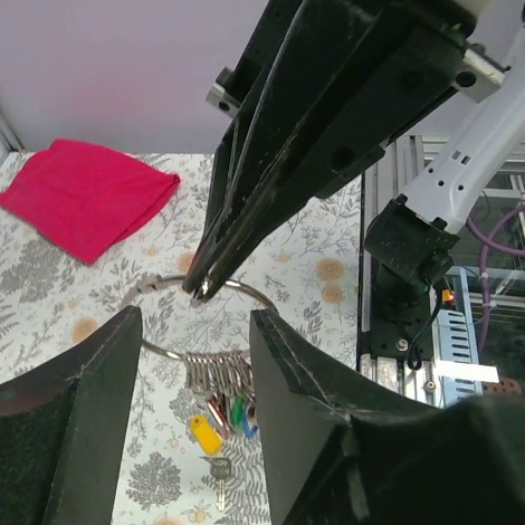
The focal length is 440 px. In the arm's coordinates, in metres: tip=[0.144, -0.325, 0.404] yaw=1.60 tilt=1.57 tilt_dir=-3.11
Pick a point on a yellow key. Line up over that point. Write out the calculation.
Yellow key: pixel (209, 440)
Spot straight below the gripper: (261, 518)
Offset right in the picture ~ -0.053 m
Offset up in the picture ~ 0.079 m
Picture right, in the arm's axes = (cos(yaw), sin(yaw)) = (cos(1.60), sin(1.60)) = (-0.029, 1.000)
Picture up, in the arm's axes = (-sin(yaw), cos(yaw)) = (-1.000, -0.029)
Move = offset right * picture right + offset up * picture up = -0.053 * (-0.029, 1.000) + 0.079 * (-1.000, -0.029) = (-0.077, -0.055) m
Goal = tip + move = (0.144, -0.325) + (-0.077, -0.055) = (0.067, -0.380) m
Length of the move = sqrt((-0.077)**2 + (-0.055)**2) = 0.095 m
Lined up already (within 0.02 m)? 0.095 >= 0.02, so no
